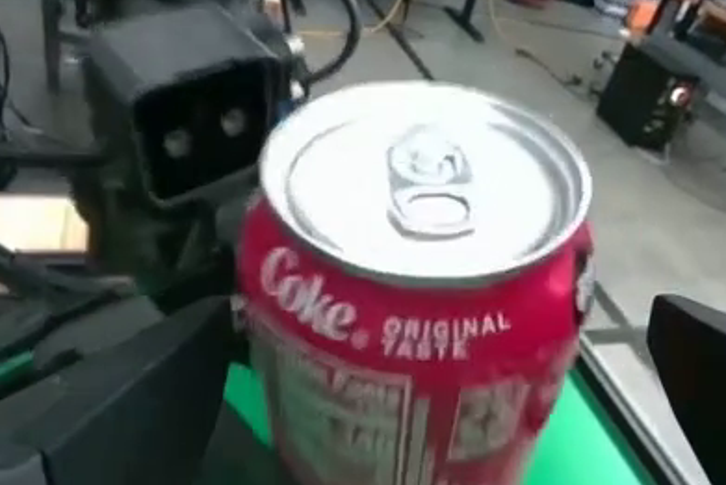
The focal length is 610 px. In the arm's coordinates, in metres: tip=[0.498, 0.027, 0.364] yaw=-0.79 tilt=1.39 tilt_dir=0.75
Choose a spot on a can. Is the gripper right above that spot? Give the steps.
Can: at (411, 313)
Going straight down, the gripper lands: below the picture
Offset right in the picture ≈ -0.010 m
Offset up in the picture ≈ -0.007 m, ignoring height (the point only appears above the landing spot because of the viewpoint)
Picture right, in the arm's axes = (cos(yaw), sin(yaw)) = (cos(-0.79), sin(-0.79)) = (0.704, -0.710)
Picture up, in the arm's axes = (-sin(yaw), cos(yaw)) = (0.710, 0.704)
Move = offset right × picture right + offset up × picture up = -0.010 × (0.704, -0.710) + (-0.007) × (0.710, 0.704) = (-0.012, 0.002) m
Target = tip + move = (0.498, 0.027) + (-0.012, 0.002) = (0.486, 0.029) m
Length of the move = √((-0.012)² + 0.002²) = 0.012 m
Lined up (within 0.02 m)? 0.012 < 0.02, so yes
